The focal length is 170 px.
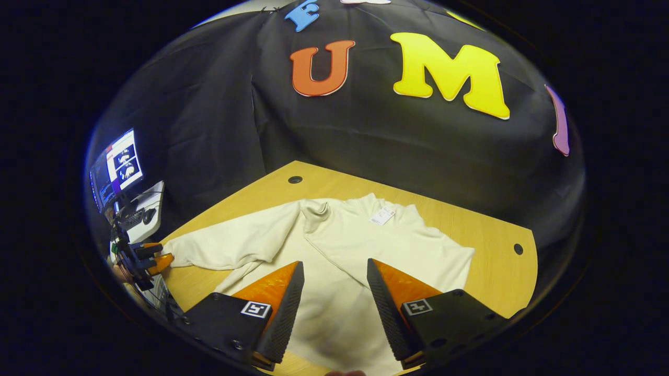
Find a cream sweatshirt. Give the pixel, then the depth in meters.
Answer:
(339, 245), 0.363 meters

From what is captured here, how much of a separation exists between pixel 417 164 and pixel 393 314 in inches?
20.98

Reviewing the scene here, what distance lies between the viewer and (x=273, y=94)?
0.662m

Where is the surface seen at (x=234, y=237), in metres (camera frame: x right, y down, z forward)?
(-0.268, 0.139, 0.376)

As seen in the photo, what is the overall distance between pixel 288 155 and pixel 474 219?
2.925 ft

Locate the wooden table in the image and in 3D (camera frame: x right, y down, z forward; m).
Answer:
[470,230], at (0.406, 0.129, 0.369)

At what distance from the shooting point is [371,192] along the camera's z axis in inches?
22.24

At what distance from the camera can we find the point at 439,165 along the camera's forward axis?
1.505 feet

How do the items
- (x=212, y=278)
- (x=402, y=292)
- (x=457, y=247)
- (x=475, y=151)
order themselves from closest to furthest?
(x=402, y=292)
(x=212, y=278)
(x=457, y=247)
(x=475, y=151)

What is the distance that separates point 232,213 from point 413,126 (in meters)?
0.659

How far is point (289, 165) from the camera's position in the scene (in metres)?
0.780

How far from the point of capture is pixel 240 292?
79mm

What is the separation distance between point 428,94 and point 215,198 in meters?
1.229

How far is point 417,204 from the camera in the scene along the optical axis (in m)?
0.492

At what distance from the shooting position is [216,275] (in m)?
0.271

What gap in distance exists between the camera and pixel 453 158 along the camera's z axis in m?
0.418

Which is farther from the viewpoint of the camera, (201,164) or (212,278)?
(201,164)

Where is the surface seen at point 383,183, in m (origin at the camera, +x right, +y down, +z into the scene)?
(0.184, -0.037, 0.616)

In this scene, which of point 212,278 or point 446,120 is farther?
point 446,120
